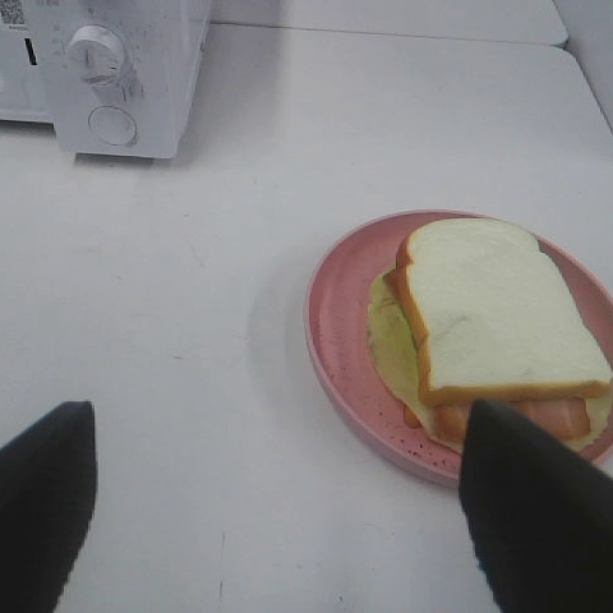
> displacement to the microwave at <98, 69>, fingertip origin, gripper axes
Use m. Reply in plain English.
To get to the microwave at <98, 69>: 0.12 m left, 0.05 m up and 0.36 m forward.
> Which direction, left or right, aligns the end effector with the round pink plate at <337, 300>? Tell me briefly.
Right, no doubt.
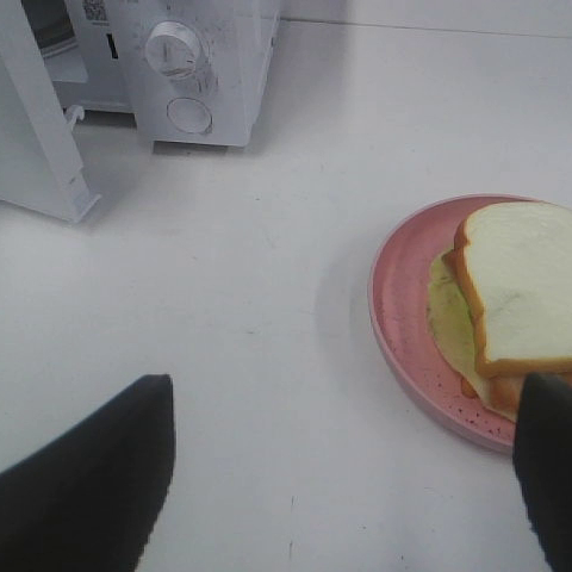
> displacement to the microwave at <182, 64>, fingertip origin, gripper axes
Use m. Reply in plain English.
To get to the microwave at <182, 64>: 0.11 m left, 0.05 m up and 0.36 m forward.
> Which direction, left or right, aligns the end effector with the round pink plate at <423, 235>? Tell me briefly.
Right, no doubt.
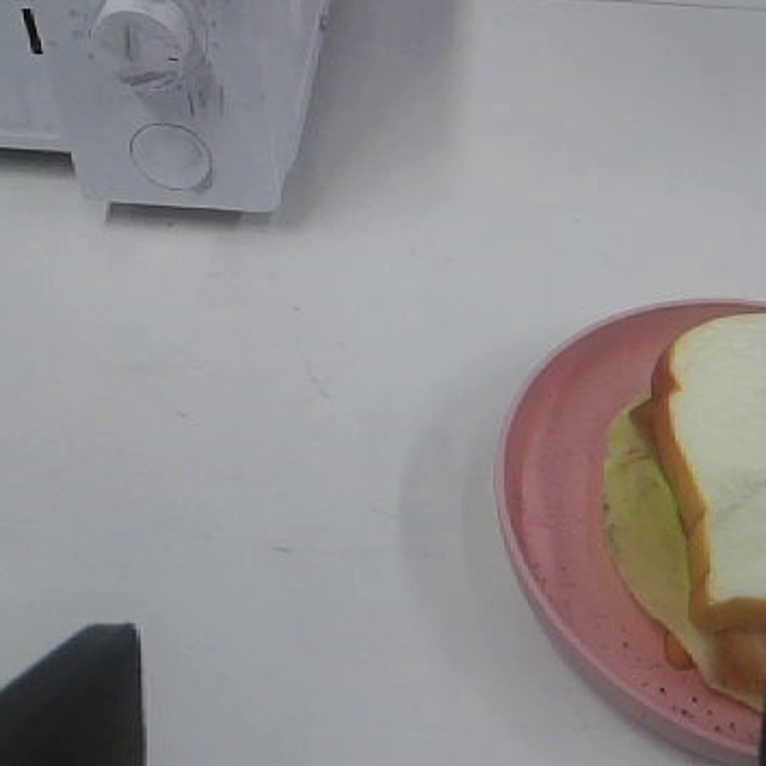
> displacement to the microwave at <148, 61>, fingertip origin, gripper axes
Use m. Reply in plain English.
To get to the microwave at <148, 61>: 0.12 m left, 0.05 m up and 0.36 m forward.
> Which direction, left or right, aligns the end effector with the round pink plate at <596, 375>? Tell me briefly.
Right, no doubt.
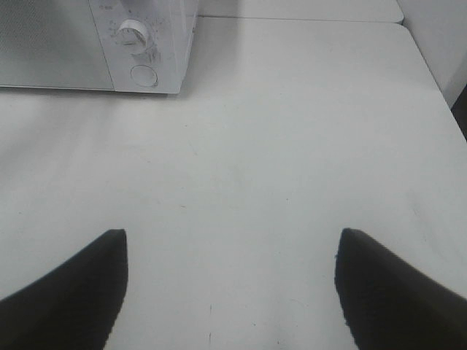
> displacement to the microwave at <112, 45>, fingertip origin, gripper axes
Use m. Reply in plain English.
To get to the microwave at <112, 45>: 0.14 m left, 0.04 m up and 0.39 m forward.
